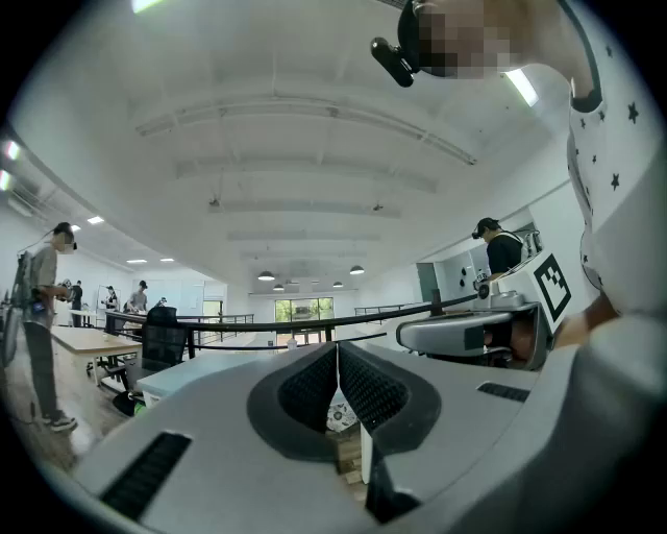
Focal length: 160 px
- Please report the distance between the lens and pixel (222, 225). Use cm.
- About 399.9 cm.
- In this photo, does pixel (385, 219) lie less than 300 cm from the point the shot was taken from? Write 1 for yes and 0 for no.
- 0
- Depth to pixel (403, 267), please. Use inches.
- About 203.8 in.
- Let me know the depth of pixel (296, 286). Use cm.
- About 678.5 cm.
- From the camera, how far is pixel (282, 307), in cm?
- About 640.7 cm.
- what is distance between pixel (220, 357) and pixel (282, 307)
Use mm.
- About 5658 mm.
